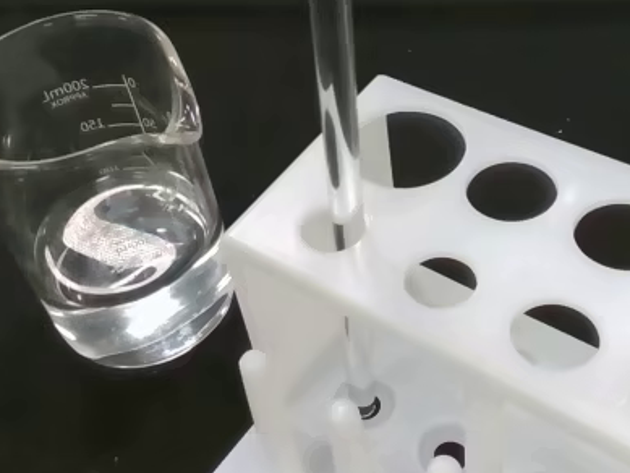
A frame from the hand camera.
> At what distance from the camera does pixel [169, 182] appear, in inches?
11.3 in
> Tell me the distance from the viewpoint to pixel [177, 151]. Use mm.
272 mm
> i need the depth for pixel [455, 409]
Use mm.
299 mm
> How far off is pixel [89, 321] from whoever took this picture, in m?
0.311 m
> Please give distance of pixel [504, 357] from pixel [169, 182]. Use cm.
12.0 cm
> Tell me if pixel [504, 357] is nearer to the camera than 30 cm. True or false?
true
